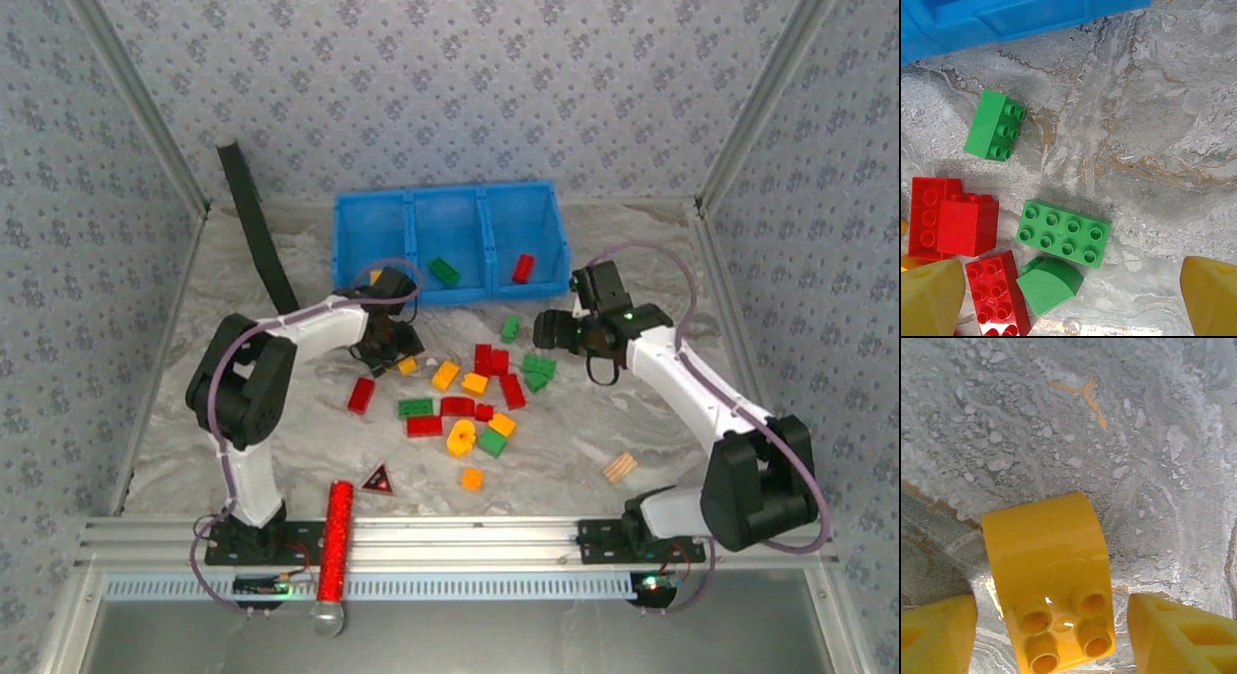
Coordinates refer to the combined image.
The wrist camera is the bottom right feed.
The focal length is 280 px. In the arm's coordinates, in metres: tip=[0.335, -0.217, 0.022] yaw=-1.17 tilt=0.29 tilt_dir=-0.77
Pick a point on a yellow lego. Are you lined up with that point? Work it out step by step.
Yellow lego: at (1046, 576)
Going straight down, the gripper lands at: (1050, 609)
Error right in the image ≈ -0.005 m
Error up in the image ≈ 0.023 m
Image right, in the arm's axes = (cos(yaw), sin(yaw)) = (cos(-1.17), sin(-1.17)) = (0.390, -0.921)
Image up, in the arm's axes = (-sin(yaw), cos(yaw)) = (0.921, 0.390)
Move = error right × image right + error up × image up = -0.005 × (0.390, -0.921) + 0.023 × (0.921, 0.390) = (0.019, 0.014) m
Target = tip + move = (0.335, -0.217) + (0.019, 0.014) = (0.354, -0.203) m
Distance to move = √(0.019² + 0.014²) = 0.024 m
Lined up (within 0.02 m)? 0.024 ≥ 0.02, so no
